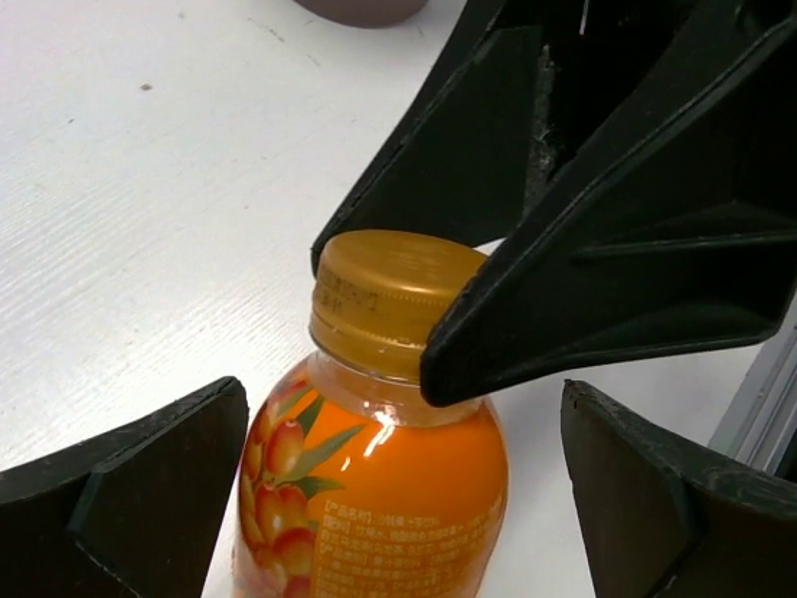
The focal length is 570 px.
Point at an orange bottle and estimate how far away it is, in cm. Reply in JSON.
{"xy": [372, 489], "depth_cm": 10.3}
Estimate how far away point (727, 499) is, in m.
0.071
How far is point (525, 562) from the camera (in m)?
0.363
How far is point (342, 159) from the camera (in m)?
0.424
